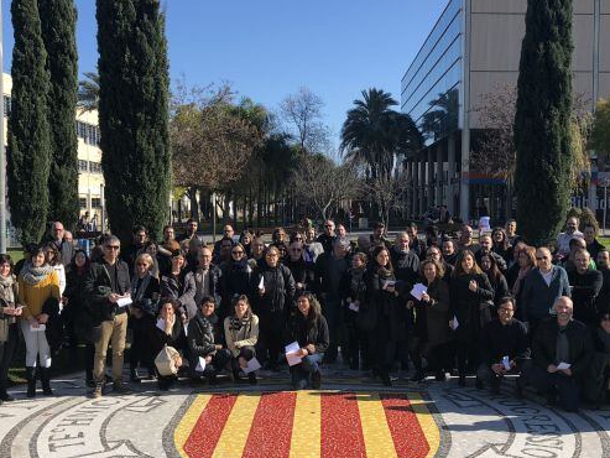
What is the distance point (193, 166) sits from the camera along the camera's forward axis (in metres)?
42.4

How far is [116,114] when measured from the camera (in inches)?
638

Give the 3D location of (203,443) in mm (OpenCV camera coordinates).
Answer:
(-1001, 2123, 6714)

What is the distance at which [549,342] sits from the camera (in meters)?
7.86

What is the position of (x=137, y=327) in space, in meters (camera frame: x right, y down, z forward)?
(-2.25, 1.33, 9.26)

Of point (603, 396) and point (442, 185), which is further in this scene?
point (442, 185)

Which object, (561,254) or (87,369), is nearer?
(87,369)

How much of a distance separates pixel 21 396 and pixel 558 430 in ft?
21.0

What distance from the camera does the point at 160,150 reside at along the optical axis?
648 inches

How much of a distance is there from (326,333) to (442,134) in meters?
48.7

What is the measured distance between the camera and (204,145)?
1661 inches

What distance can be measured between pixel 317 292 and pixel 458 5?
44530mm

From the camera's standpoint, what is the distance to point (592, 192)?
52597 mm

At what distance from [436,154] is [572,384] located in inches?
2389

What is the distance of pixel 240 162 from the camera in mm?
44571

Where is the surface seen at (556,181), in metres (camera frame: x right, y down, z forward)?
(7.63, -1.44, 20.47)

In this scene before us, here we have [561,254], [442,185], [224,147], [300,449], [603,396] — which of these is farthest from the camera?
[442,185]

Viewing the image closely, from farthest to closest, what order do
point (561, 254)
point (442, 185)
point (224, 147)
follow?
point (442, 185) → point (224, 147) → point (561, 254)

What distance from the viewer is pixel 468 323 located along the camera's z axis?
8928 millimetres

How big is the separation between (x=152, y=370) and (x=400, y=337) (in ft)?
11.3

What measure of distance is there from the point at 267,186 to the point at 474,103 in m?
16.4

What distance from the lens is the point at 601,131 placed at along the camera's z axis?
116 feet
